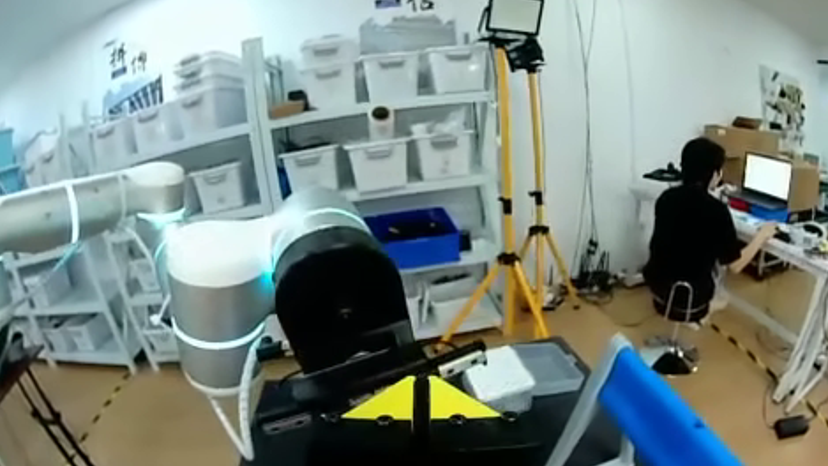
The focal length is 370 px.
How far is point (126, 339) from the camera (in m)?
1.96
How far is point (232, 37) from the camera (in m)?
1.88
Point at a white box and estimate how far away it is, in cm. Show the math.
Position in the image: (378, 161)
Edges: (354, 168), (407, 162)
Apparent size = √((407 − 354)² + (168 − 162)²) = 53 px
Actual size ≈ 24.5 cm
Depth = focal length × actual size / apparent size = 370 × 24.5 / 53 = 171.0 cm
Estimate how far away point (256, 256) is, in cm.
31.3
